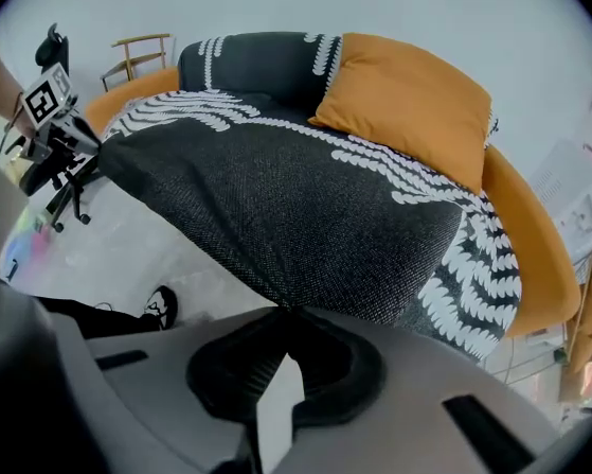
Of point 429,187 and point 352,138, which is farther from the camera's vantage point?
point 352,138

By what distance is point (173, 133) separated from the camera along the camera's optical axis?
0.285 m

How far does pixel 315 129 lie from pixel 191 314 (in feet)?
2.132

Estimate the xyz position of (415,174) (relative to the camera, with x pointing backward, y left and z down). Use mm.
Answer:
(-295, -269, -137)

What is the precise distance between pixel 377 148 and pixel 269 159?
258 mm

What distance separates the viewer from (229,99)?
1.477ft

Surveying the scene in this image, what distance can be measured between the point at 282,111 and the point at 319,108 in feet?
0.486

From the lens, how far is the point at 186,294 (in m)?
0.471

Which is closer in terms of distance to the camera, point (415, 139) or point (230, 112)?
point (415, 139)

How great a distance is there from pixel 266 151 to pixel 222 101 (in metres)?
0.402

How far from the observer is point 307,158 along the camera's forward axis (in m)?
0.269

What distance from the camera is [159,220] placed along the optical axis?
59.8 centimetres

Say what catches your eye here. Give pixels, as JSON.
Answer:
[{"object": "wooden chair", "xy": [141, 55]}, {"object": "orange cushion", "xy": [409, 95]}, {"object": "fabric", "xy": [303, 209]}]

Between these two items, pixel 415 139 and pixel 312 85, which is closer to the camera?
pixel 415 139

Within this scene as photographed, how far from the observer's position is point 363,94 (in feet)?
0.921

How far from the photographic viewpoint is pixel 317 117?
0.342 metres

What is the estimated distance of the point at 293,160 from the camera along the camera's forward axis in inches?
10.44

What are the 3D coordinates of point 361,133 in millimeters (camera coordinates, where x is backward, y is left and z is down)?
(-329, -161, -251)
